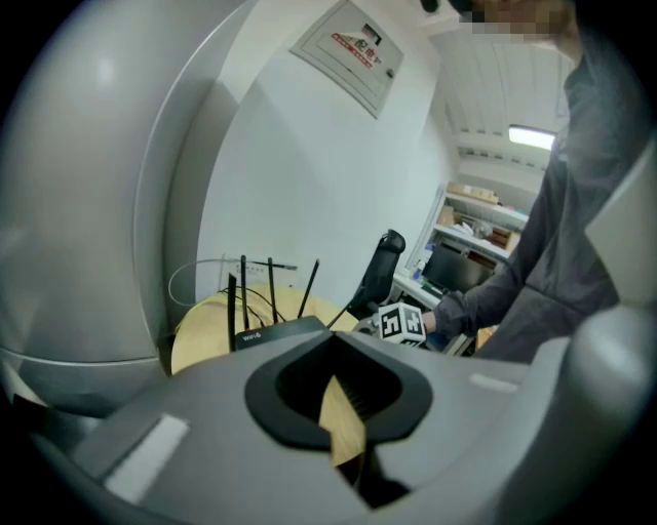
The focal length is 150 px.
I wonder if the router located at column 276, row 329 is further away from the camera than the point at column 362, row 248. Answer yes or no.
No.
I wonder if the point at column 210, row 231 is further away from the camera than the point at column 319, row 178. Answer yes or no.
No.
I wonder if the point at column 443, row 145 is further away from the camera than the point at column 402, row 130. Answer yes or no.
Yes.
